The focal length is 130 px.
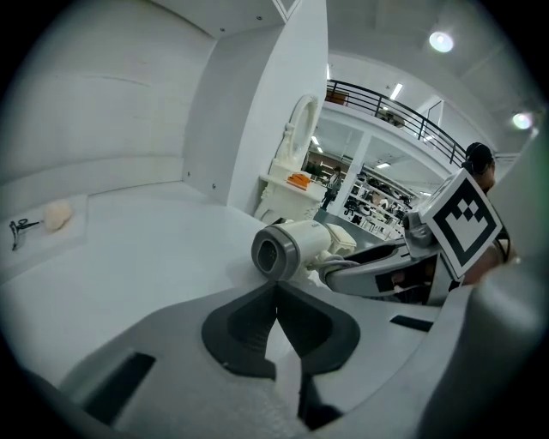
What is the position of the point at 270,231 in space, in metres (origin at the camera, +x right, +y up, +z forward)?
(-0.004, -0.015, 0.153)

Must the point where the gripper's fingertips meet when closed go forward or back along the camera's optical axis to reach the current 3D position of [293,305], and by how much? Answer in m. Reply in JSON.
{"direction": "back", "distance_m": 0.032}

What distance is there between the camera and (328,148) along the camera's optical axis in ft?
13.253

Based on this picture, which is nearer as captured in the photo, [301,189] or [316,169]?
[301,189]

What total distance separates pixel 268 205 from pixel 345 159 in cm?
430.3

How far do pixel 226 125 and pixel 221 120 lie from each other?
0.078 ft

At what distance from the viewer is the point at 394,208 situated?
2963 millimetres

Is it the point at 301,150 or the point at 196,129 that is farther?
the point at 301,150

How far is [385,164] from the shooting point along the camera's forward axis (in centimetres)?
341.4

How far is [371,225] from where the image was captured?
3.206m

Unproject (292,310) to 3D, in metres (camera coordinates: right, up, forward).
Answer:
(0.013, -0.064, 0.079)

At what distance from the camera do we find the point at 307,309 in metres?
0.067

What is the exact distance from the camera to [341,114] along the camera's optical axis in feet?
8.194

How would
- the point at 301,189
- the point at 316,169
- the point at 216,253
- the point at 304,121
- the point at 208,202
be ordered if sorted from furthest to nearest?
the point at 316,169
the point at 304,121
the point at 301,189
the point at 208,202
the point at 216,253

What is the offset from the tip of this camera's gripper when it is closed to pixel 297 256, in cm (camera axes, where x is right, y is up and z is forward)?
(2.0, 0.8, 3.8)

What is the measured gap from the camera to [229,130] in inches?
10.16

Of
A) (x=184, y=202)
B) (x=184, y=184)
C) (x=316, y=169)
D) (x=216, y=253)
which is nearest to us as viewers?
(x=216, y=253)

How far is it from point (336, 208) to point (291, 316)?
368.4 cm

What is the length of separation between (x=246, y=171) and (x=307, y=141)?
1044 millimetres

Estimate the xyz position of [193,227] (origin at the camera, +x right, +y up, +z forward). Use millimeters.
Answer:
(-146, -17, 214)

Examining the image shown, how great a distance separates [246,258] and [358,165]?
3.603m

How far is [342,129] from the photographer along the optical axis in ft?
9.606

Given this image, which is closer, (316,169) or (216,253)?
(216,253)

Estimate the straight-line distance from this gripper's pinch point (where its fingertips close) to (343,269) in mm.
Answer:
70

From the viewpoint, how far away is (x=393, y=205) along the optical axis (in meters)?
2.963

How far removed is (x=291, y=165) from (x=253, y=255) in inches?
45.43

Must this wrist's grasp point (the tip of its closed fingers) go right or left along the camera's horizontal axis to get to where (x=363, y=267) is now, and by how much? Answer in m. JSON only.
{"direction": "right", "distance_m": 0.080}
